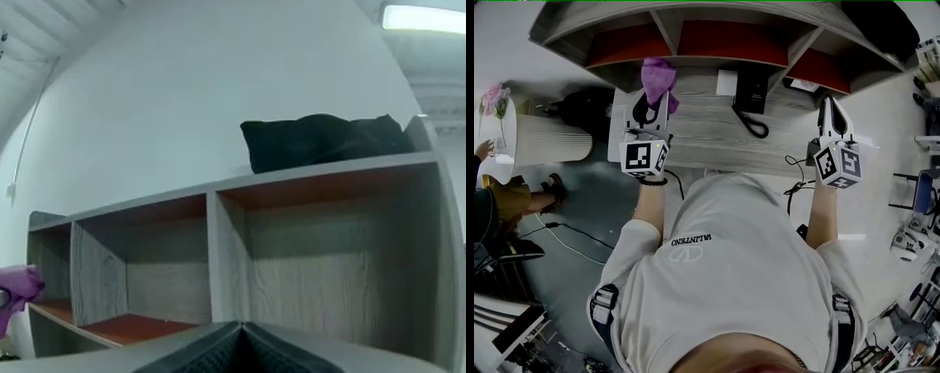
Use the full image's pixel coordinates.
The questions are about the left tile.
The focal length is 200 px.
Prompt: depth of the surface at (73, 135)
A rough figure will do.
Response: ~0.74 m.

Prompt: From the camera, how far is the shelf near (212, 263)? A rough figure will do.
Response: ~0.21 m.

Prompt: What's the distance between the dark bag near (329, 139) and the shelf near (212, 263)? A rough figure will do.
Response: ~0.20 m.

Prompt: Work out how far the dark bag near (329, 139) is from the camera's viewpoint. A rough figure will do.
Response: ~0.24 m.

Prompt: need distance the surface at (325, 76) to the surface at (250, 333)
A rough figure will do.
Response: ~0.46 m.

